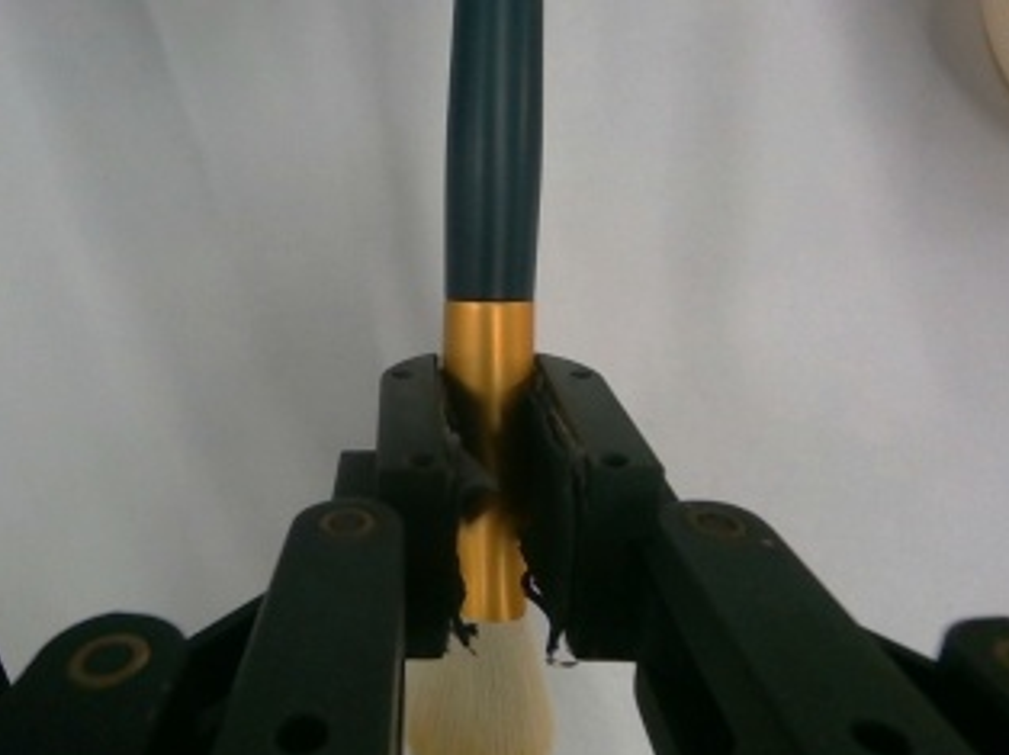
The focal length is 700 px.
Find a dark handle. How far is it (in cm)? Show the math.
Pixel: (483, 242)
Endpoints: (448, 150), (538, 150)
Apparent span = 538 - 448 = 90 px
Real span: about 1.2 cm
Depth = focal length * real span / apparent span = 700 * 1.2 / 90 = 9.3 cm
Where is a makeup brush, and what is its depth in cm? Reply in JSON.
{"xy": [480, 714], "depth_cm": 10.4}
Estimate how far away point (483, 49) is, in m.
0.088
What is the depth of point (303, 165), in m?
0.170
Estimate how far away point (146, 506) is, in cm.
19.0
